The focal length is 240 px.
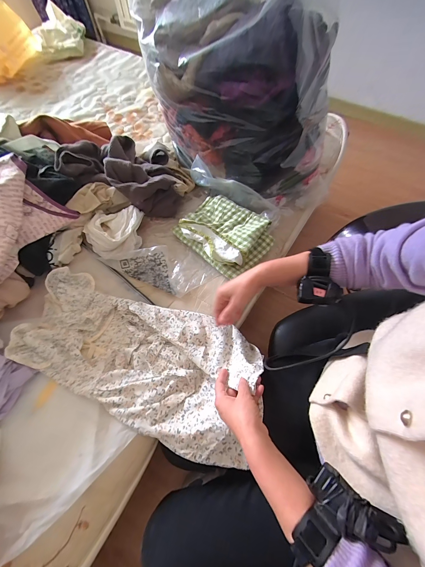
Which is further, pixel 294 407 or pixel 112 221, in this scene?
pixel 112 221

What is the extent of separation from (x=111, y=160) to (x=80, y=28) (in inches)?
46.25

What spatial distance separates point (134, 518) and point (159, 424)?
1.967ft

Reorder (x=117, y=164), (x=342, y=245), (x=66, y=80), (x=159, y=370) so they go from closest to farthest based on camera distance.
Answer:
(x=342, y=245)
(x=159, y=370)
(x=117, y=164)
(x=66, y=80)

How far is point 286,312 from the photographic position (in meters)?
1.038

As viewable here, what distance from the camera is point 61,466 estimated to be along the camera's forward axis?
0.471 metres

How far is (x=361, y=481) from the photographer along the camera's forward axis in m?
0.331

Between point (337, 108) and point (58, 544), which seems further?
point (337, 108)

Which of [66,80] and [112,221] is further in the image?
[66,80]

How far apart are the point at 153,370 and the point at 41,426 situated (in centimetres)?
26.5

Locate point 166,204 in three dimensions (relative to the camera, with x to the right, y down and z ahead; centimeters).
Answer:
(-13.8, -23.6, 72.3)

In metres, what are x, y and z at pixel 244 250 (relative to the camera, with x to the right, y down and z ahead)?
(0.080, -0.081, 0.595)

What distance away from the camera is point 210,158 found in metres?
0.639

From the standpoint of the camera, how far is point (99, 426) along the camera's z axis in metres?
0.487

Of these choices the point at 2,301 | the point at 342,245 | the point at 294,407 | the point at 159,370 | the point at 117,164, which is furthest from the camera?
the point at 117,164

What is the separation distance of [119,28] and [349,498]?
9.806ft

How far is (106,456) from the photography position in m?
0.453

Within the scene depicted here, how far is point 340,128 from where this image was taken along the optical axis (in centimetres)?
89.2

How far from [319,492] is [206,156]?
69.9 cm

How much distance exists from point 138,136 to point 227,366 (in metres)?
0.924

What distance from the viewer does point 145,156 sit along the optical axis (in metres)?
0.789

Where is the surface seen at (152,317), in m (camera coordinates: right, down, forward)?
(-0.140, 0.078, 0.558)

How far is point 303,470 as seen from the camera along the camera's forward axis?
0.425m
